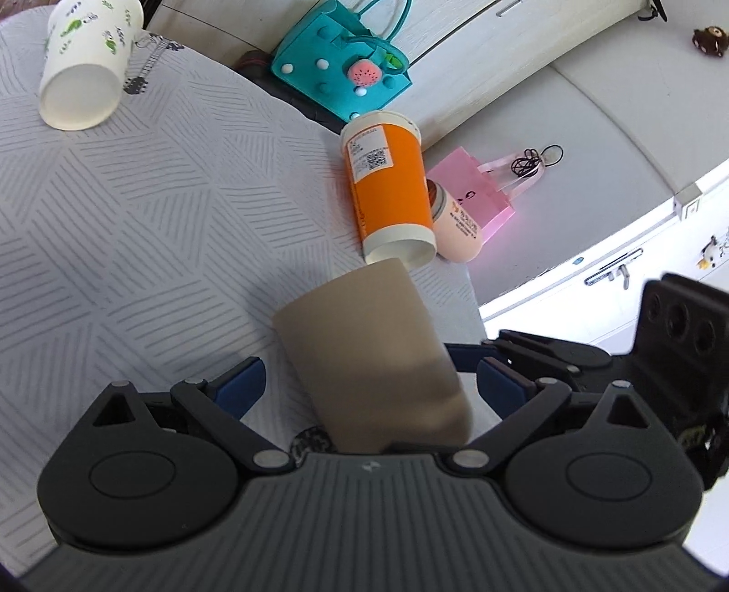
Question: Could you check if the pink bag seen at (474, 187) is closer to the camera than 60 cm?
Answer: No.

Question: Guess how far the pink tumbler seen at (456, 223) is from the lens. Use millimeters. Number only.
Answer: 350

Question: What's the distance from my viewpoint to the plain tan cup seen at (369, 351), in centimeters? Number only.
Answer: 13.4

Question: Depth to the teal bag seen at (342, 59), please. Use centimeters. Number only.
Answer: 61.9

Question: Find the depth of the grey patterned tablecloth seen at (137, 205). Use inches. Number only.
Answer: 5.7

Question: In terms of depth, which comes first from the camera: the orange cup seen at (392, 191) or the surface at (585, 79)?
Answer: orange cup seen at (392, 191)

